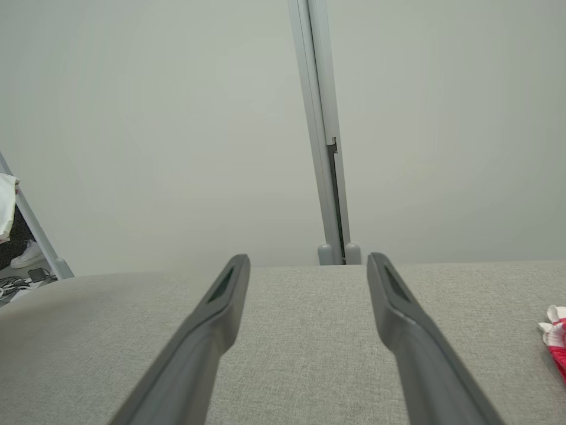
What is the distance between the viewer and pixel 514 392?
17.8 cm

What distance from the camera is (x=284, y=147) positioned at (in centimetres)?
69.0

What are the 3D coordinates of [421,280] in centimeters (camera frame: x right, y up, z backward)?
(16.7, -8.2, -33.5)

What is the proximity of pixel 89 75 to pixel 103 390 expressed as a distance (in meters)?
0.778

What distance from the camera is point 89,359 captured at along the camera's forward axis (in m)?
0.336

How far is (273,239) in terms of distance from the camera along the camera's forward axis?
0.777 metres

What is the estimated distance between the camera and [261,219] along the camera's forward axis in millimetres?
768

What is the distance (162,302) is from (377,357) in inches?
12.82

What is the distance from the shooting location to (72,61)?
0.776 metres

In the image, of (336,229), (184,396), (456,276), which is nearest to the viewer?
(184,396)

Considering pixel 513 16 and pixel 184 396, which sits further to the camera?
pixel 513 16

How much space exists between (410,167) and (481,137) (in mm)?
144

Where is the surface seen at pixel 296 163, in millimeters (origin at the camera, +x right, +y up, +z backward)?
(31, 114, -694)

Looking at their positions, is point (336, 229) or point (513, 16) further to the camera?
point (336, 229)

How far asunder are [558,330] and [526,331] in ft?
0.123

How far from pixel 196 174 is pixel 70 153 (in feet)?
1.314

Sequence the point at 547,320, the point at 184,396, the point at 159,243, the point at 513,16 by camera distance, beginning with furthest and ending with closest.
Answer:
the point at 159,243 → the point at 513,16 → the point at 547,320 → the point at 184,396

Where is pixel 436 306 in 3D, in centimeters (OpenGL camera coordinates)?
(15.9, -9.7, -28.3)

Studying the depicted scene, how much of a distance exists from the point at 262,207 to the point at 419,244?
395 millimetres

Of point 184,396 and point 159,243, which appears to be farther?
point 159,243

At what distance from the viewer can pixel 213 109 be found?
2.333 ft

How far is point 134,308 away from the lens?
43.4 cm

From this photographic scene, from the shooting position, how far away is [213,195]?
0.788m
